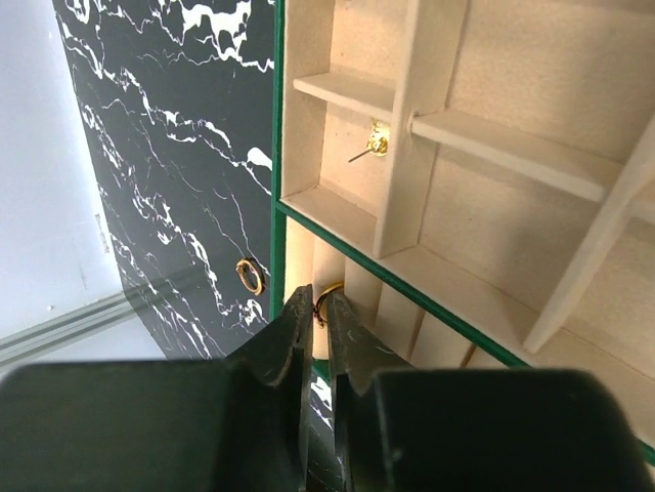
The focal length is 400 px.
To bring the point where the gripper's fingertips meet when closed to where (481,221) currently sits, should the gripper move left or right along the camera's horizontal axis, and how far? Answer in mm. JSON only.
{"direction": "right", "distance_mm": 43}

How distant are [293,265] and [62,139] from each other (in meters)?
0.435

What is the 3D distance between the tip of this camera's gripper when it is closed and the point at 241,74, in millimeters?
109

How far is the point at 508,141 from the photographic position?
87 mm

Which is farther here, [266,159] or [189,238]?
[189,238]

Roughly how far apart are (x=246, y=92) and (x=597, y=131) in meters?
0.143

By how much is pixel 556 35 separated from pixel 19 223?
56.5cm

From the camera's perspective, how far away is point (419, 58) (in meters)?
0.090

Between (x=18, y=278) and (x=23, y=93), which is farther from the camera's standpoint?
(x=18, y=278)

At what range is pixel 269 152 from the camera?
0.181m

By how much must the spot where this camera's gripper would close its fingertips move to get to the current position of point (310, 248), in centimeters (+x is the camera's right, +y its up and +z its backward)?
(-0.5, 2.0, 0.0)

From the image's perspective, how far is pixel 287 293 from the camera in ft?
0.556

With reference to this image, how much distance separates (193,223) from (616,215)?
256mm

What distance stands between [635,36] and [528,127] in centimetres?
2.4

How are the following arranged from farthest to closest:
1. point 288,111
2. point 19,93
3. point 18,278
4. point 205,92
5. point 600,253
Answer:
point 18,278 > point 19,93 > point 205,92 > point 288,111 > point 600,253

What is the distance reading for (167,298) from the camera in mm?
403

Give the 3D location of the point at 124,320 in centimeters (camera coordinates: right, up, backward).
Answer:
(-29.9, -10.3, -57.9)

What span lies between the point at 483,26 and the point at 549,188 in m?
0.040

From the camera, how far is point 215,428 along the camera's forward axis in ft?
0.131

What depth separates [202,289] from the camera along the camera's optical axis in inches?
12.30

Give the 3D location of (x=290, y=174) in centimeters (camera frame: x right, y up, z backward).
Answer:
(-1.4, 2.7, -14.3)

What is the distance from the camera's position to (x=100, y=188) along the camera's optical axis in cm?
46.4

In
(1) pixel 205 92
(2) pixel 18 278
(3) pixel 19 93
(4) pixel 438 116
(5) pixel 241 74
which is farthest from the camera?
(2) pixel 18 278

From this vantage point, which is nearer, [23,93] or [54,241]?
[23,93]

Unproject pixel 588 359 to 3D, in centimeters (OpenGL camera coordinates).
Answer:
(6.0, -2.5, -9.2)

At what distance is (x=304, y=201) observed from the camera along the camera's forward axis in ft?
0.475

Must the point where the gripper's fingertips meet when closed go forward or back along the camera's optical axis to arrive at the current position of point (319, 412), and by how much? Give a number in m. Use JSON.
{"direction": "forward", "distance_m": 0.081}
